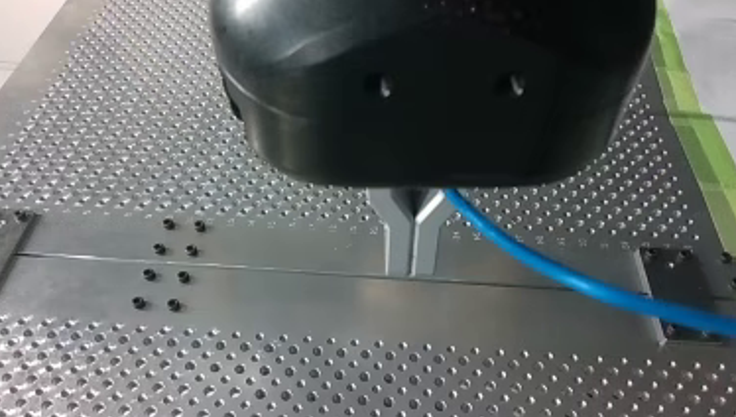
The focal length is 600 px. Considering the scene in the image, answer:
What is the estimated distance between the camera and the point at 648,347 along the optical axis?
49.8cm

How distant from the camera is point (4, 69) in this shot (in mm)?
758

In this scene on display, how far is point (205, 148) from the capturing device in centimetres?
65.1

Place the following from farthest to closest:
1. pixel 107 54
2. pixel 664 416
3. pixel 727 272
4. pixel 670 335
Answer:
pixel 107 54
pixel 727 272
pixel 670 335
pixel 664 416

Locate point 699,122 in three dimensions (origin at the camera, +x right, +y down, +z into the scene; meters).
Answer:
(0.383, -0.099, 0.698)

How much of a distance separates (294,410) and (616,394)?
0.836 ft

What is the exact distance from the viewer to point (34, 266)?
0.539 m

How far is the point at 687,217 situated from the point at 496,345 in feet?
0.843

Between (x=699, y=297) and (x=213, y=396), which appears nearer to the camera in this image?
(x=213, y=396)

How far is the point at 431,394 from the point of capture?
463 mm

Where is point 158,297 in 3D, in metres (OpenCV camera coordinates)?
(-0.183, 0.078, 0.519)

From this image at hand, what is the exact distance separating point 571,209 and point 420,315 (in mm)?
204

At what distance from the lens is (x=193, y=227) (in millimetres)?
574

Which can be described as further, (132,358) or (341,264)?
(341,264)

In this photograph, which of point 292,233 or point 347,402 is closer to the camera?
point 347,402

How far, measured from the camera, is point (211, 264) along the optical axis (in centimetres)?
54.5

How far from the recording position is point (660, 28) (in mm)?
834

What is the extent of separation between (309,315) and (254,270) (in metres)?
0.071

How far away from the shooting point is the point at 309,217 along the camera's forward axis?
587 mm

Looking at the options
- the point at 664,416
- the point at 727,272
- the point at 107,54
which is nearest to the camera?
the point at 664,416

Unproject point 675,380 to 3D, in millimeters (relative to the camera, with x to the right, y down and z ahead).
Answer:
(247, 138, 477)

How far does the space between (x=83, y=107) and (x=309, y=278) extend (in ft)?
1.189

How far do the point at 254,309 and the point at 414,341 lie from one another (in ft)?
0.457
